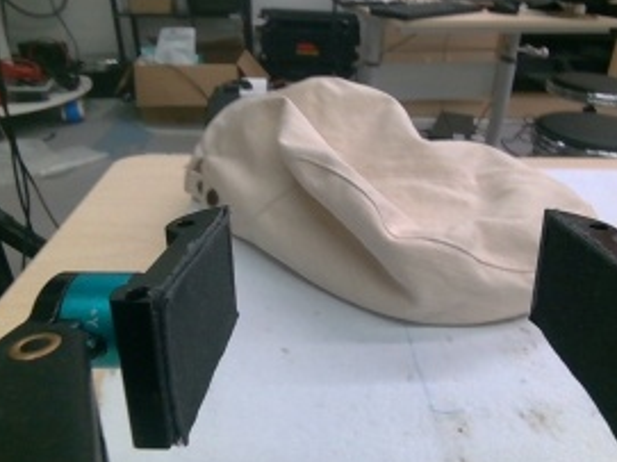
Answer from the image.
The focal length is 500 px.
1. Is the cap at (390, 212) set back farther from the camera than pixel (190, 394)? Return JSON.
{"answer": true}
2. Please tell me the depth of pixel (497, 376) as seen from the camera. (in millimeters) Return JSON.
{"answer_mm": 221}
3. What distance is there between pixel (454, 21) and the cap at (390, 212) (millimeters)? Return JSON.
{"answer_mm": 1336}
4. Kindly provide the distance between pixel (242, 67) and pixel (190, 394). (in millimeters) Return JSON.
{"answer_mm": 2633}
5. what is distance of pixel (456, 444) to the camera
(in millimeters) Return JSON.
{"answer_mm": 191}
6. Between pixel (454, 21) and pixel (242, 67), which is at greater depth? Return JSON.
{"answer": "pixel (242, 67)"}
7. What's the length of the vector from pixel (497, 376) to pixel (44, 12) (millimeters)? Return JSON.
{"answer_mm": 3299}
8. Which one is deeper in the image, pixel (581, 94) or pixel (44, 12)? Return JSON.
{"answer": "pixel (44, 12)"}
